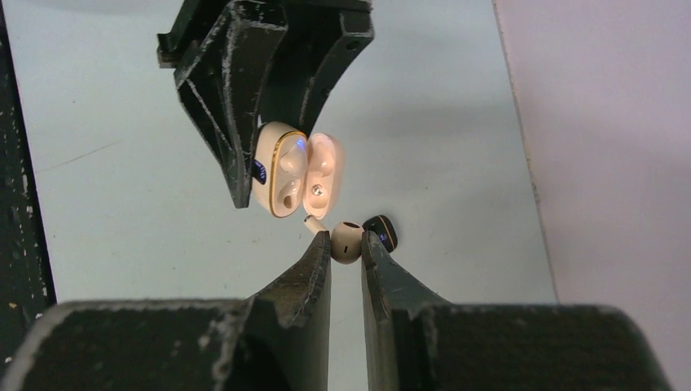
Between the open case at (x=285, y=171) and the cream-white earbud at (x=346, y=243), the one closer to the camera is the cream-white earbud.
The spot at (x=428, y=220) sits 52.7 cm from the camera.
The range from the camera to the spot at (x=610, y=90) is 53.8 cm.
